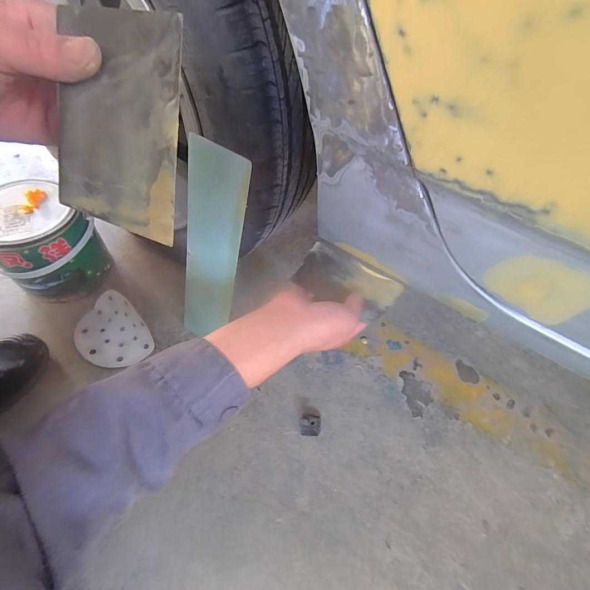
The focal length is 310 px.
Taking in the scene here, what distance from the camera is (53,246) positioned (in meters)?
0.494

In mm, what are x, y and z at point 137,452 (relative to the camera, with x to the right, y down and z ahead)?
(-113, 113, 224)

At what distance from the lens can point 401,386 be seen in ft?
1.844

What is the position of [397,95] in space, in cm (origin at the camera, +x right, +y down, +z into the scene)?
(6.8, -13.2, 20.8)

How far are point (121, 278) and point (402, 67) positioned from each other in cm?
63.0

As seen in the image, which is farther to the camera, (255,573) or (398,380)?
(398,380)

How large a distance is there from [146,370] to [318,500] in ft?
1.134

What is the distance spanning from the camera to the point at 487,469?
49.7 centimetres

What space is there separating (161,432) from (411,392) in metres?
0.452

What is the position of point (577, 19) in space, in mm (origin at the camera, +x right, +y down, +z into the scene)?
(130, -126, 144)

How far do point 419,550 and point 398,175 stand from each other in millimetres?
491

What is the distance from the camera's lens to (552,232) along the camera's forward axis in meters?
0.219

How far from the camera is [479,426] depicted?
532 mm

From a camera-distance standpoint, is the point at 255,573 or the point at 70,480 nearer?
the point at 70,480

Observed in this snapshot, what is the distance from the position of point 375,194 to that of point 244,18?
0.617 feet

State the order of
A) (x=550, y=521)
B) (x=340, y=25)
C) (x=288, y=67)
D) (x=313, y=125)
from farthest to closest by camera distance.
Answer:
(x=550, y=521) > (x=288, y=67) > (x=313, y=125) > (x=340, y=25)

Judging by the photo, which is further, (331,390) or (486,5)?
(331,390)

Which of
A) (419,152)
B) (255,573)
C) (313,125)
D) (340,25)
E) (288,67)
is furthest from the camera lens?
(255,573)

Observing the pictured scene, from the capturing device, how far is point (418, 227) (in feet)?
0.961

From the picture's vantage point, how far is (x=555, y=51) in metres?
0.155

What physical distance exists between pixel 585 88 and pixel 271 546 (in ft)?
1.801

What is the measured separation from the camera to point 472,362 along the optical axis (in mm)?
603

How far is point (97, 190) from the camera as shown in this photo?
7.73 inches
